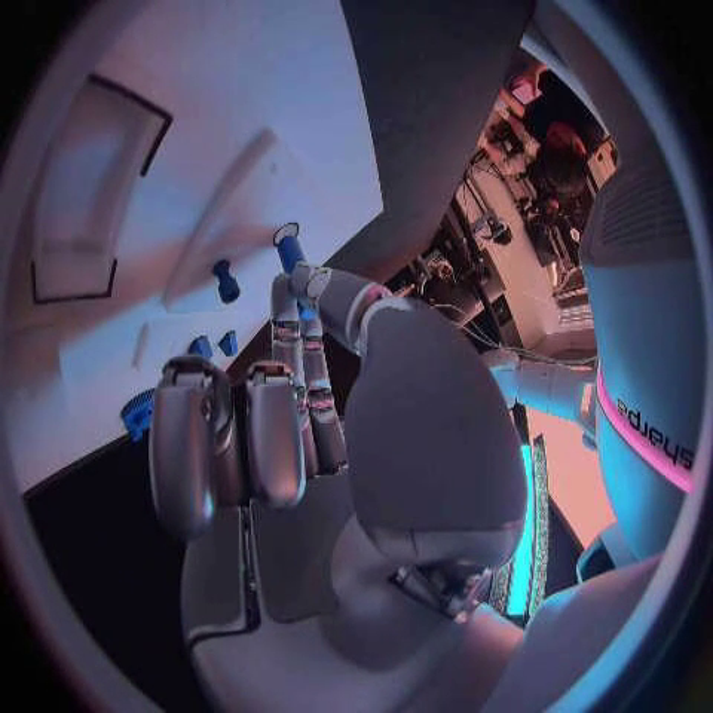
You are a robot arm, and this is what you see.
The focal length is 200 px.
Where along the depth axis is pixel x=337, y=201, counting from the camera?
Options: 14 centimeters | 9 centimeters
14 centimeters
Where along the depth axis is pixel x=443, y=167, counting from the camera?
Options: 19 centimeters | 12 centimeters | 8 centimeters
19 centimeters
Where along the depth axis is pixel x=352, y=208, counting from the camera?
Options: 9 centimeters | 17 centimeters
17 centimeters
